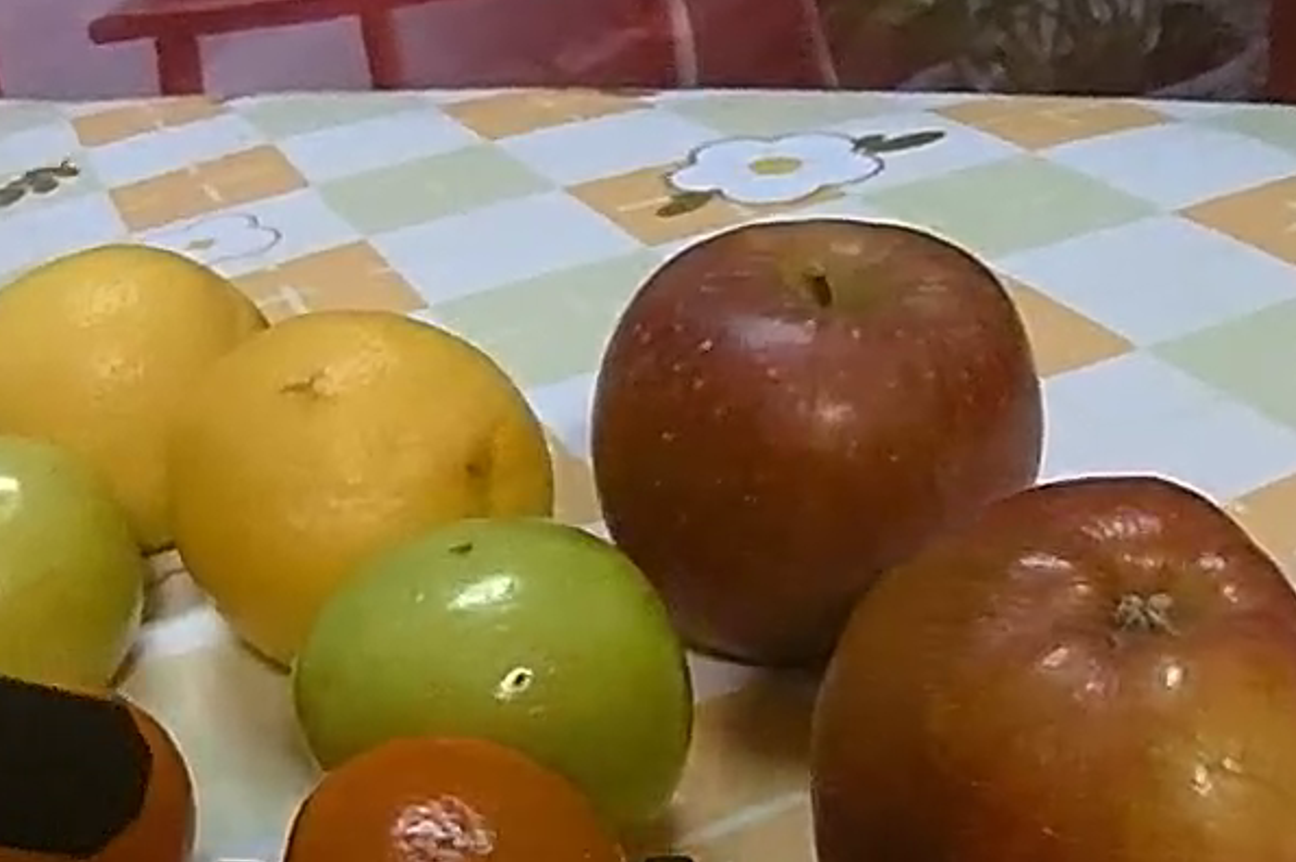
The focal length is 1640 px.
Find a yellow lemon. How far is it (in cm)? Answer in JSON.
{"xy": [340, 434], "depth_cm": 22.2}
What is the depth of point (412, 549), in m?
0.199
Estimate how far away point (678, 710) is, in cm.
19.3
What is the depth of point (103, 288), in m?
0.278
